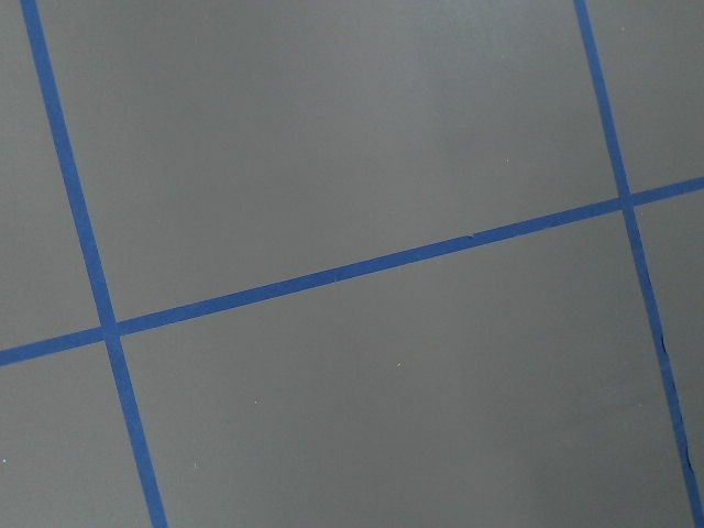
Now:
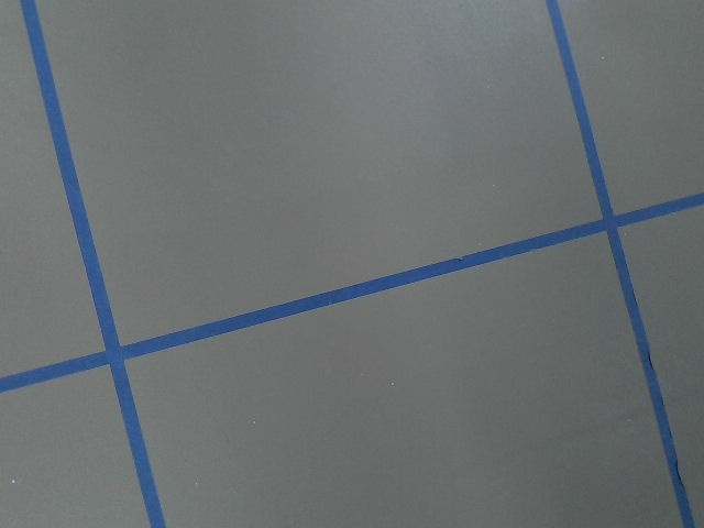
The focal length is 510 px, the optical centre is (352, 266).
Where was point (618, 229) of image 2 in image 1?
[634, 208]
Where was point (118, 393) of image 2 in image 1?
[114, 370]
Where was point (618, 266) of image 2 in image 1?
[633, 247]
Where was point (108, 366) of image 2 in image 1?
[103, 342]
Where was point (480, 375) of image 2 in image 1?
[489, 357]
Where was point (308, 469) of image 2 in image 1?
[311, 450]
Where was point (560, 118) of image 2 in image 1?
[577, 91]
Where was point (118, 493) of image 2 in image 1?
[114, 474]
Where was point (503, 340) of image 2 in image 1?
[513, 321]
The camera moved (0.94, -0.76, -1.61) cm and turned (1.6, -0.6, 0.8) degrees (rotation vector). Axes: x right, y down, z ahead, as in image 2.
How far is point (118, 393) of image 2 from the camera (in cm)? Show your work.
In image 1: (114, 370)
Lens distortion: small
Corrected for the turn = (114, 370) rotated by (-1.6, 0.6, -0.8) degrees = (121, 388)
Disparity in y = 388 − 393 = -5 px, too small to triangulate
Estimated depth ≈ 37.5 cm
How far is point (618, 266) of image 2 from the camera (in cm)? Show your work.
In image 1: (633, 247)
Lens distortion: small
Corrected for the turn = (633, 247) rotated by (-1.6, 0.6, -0.8) degrees = (640, 257)
Disparity in x = 640 − 618 = 22 px
Pixels from centre = 640 − 352 = 288 px
Depth = (focal length × move right − pixels from centre × move ahead) ÷ disparity = (510 × 0.94 − 288 × (-1.61)) ÷ 22 = (479.4 − (-463.68)) ÷ 22 = 943.08 ÷ 22 = 42.9 cm
